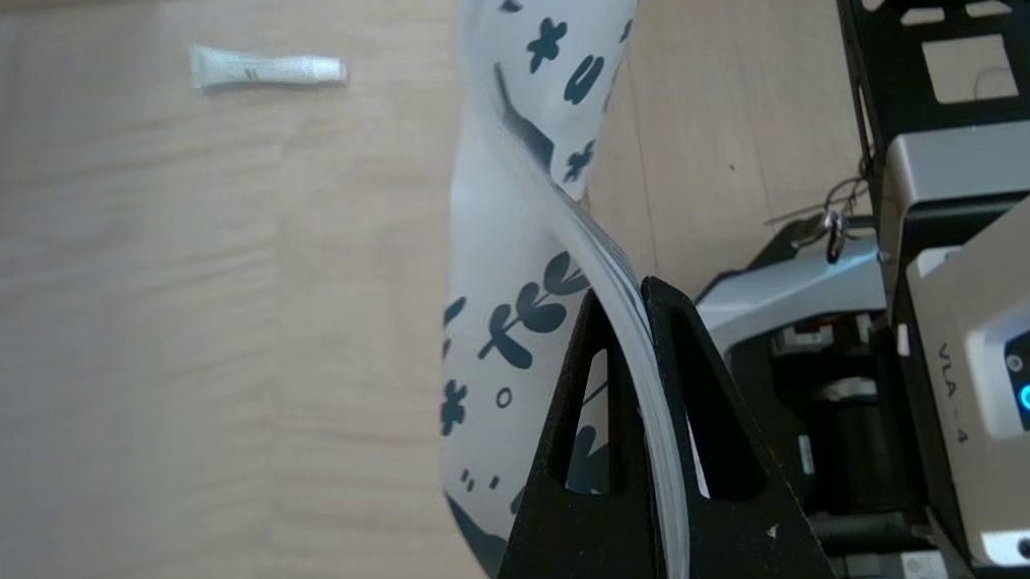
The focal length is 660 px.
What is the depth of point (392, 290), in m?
0.264
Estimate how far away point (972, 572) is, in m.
0.392
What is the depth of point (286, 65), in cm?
28.9
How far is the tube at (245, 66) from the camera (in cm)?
30.2
